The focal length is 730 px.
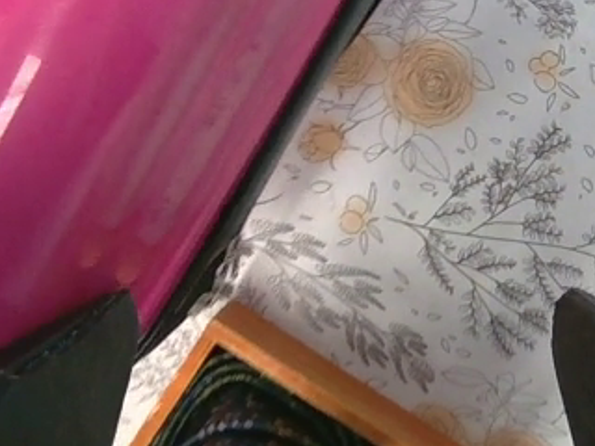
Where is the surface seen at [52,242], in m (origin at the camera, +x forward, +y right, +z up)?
(0.128, -0.042, -0.003)

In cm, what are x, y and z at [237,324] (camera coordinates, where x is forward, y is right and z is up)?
(30.3, -2.5, -4.2)

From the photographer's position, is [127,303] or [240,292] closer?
[127,303]

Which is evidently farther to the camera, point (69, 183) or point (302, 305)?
point (302, 305)

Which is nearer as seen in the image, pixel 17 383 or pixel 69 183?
pixel 17 383

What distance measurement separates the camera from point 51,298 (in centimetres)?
13.3

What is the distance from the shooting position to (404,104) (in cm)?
32.5

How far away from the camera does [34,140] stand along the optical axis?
119 mm

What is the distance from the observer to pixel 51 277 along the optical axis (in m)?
0.132

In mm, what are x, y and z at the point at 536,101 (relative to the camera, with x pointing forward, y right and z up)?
(319, 107, 55)

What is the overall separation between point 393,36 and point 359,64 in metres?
0.019

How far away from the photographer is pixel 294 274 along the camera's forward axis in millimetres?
335

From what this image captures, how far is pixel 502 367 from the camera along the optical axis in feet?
1.083

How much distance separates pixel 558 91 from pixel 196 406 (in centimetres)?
20.8

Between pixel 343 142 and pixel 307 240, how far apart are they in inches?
1.87

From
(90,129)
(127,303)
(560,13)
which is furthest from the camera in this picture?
(560,13)

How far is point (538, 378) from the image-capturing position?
329 millimetres

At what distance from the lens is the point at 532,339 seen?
0.328m

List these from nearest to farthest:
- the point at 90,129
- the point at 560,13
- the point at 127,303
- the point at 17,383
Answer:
the point at 17,383
the point at 90,129
the point at 127,303
the point at 560,13

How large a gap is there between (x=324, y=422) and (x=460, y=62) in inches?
6.58

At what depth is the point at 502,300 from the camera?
32.8cm

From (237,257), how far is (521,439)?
6.15 inches

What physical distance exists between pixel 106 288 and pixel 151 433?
16.7cm
